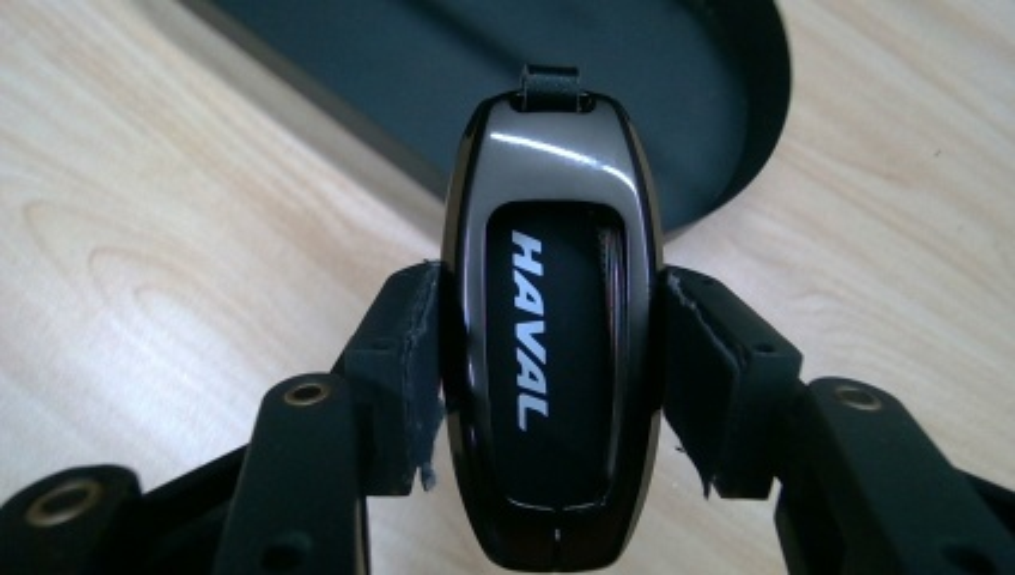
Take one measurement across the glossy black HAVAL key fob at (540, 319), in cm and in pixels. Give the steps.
Actual span ≈ 3.3 cm
Edges: (444, 319), (647, 319)
Span in the image = 647 - 444 = 203 px
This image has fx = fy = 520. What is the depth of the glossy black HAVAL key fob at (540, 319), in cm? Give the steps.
Distance from the camera = focal length · actual span / span in the image = 520 · 3.3 / 203 = 8.5 cm
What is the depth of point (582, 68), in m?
0.218
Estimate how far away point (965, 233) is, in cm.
22.7
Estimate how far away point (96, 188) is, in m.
0.190
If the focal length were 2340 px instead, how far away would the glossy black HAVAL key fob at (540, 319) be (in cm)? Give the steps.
Distance from the camera = focal length · actual span / span in the image = 2340 · 3.3 / 203 = 38.0 cm
